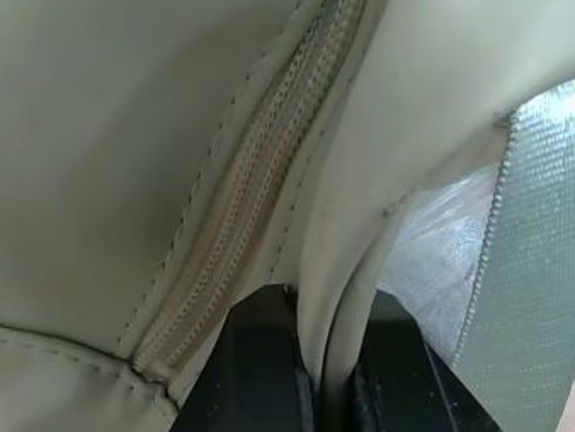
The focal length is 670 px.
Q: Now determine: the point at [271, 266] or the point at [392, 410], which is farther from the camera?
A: the point at [271, 266]
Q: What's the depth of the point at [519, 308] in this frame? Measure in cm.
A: 9.3 centimetres
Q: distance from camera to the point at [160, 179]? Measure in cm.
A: 9.8 centimetres
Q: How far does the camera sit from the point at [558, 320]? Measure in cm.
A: 9.6 centimetres
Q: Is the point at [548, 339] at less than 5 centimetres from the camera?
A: no
